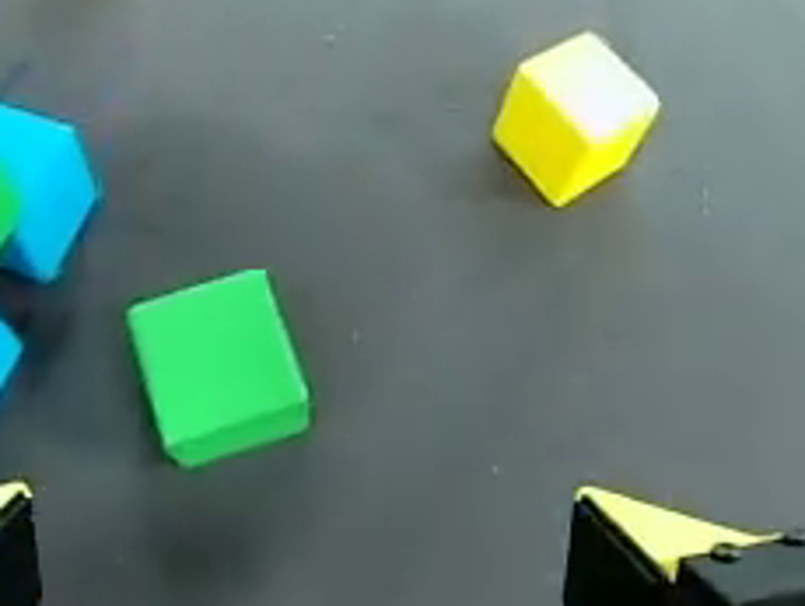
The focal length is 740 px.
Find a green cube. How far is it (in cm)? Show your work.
Position in the image: (222, 380)
Opposite edges: (149, 390), (293, 345)
Size in pixels = √((293 − 149)² + (390 − 345)²) = 151 px
Physical size ≈ 3.0 cm
Distance = focal length × physical size ÷ size in pixels = 740 × 3.0 ÷ 151 = 14.7 cm
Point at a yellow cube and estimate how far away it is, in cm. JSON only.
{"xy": [582, 110], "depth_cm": 17.6}
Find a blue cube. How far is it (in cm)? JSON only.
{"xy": [43, 159], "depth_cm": 16.7}
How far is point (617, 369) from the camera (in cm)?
17.4
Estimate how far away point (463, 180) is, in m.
0.201
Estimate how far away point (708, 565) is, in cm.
6.8
